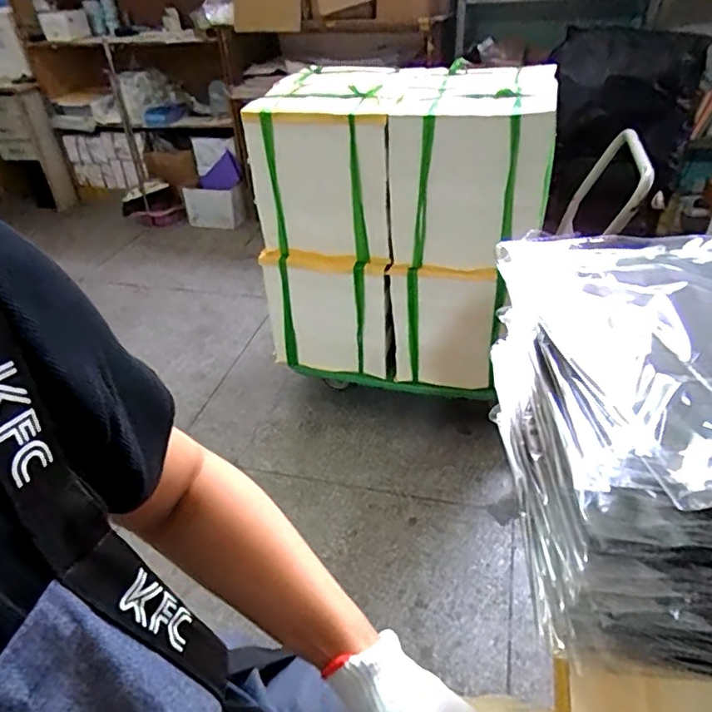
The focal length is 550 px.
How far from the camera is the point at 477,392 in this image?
161.5 centimetres

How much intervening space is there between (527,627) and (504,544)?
216mm

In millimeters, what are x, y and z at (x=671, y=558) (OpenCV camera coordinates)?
(192, 123, 333)

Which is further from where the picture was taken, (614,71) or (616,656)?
(614,71)

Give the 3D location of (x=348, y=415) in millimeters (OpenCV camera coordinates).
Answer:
(-24, 199, 1831)

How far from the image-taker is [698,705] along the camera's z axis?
0.389 metres

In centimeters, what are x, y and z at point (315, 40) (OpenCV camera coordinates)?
(-18.5, -145.0, 250.8)

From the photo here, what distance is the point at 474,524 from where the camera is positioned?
145.6 cm

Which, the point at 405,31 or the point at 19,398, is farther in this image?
the point at 405,31

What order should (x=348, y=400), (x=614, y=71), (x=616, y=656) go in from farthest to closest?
1. (x=614, y=71)
2. (x=348, y=400)
3. (x=616, y=656)

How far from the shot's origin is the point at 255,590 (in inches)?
15.87

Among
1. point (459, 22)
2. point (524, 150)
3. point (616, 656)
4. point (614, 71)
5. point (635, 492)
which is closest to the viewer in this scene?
point (635, 492)

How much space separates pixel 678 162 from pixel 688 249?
7.668 feet

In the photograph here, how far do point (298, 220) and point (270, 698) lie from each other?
1.259m

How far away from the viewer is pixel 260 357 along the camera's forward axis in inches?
81.06

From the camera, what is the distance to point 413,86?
1.478 metres

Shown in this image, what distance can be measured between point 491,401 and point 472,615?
0.613 meters

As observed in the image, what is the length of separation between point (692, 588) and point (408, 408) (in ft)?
4.875

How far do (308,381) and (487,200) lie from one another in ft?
3.105

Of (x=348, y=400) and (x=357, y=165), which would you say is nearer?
(x=357, y=165)

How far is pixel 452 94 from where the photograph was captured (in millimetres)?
1373

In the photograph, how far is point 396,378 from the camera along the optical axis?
5.512 ft

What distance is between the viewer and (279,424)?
1.795m
